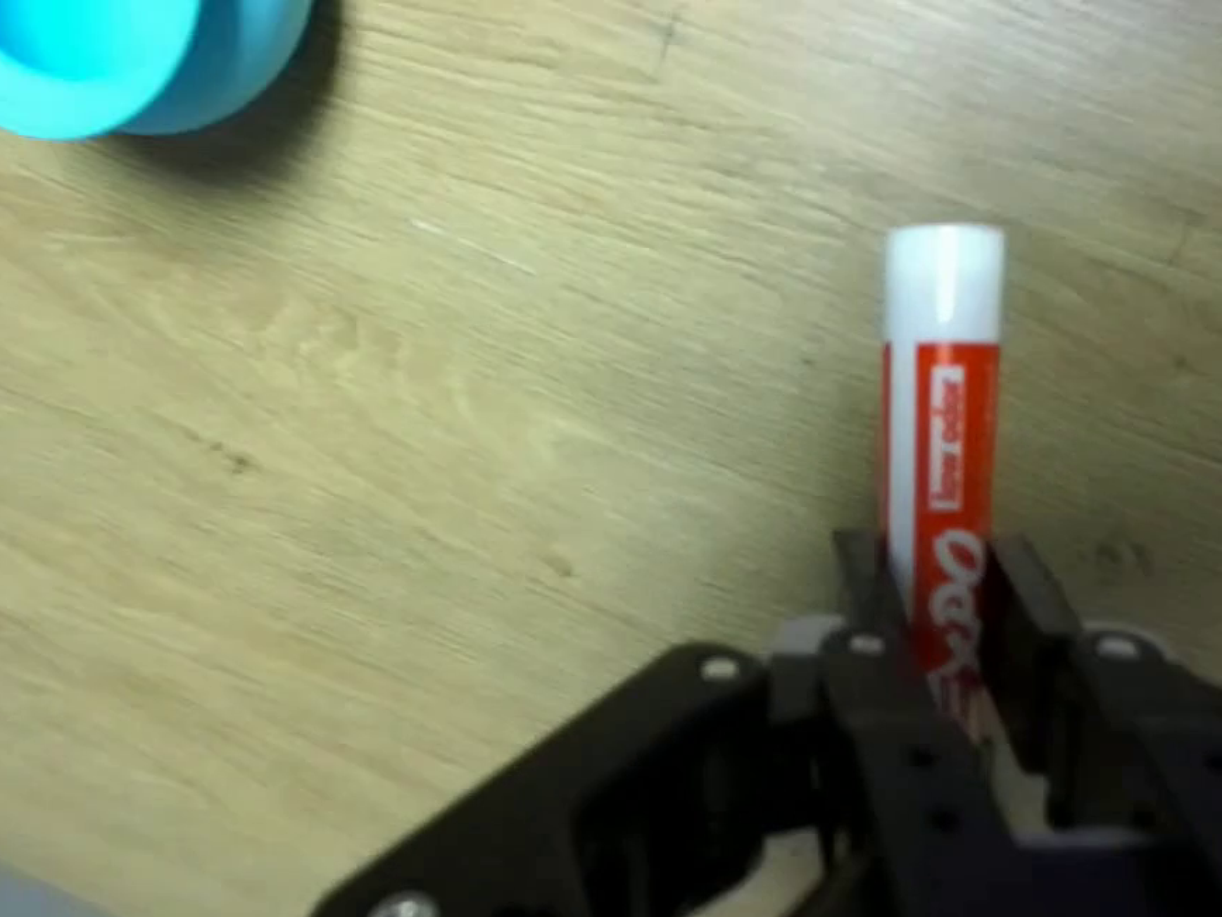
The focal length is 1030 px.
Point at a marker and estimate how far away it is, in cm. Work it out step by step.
Position in the image: (945, 258)
Edges: (880, 479), (991, 483)
Size in pixels = sqrt((991 - 880)**2 + (483 - 479)**2) = 111 px
True size ~ 1.7 cm
Distance from the camera = focal length * true size / size in pixels = 1030 * 1.7 / 111 = 15.8 cm
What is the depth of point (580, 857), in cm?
9.4
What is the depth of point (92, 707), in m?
0.429
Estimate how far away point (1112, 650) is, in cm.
12.7
